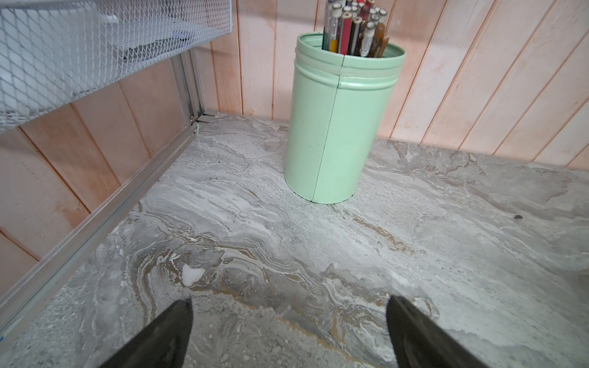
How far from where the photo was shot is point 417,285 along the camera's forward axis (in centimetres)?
19.8

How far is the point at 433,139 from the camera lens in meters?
0.413

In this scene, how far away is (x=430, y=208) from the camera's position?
0.887ft

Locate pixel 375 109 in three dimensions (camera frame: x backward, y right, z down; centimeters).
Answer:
(-18.7, 7.8, -6.7)

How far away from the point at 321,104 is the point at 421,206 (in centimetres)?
19.2

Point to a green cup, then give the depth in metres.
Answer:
(337, 127), 0.194 metres

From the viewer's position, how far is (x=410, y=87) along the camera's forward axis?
1.190ft

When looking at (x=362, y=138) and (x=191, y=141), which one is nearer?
(x=362, y=138)

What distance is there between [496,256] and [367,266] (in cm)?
15.0

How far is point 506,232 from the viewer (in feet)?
0.827

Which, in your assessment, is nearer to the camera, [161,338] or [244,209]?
[161,338]

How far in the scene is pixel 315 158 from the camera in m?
0.224

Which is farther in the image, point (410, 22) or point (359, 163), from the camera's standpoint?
point (410, 22)

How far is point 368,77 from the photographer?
165 mm

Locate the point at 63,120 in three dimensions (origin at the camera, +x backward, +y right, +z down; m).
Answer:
(-0.236, -0.258, -0.073)

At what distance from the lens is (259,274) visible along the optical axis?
19.4 cm

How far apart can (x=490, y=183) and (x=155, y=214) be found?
0.468 meters

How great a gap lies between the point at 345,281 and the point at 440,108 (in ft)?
1.196
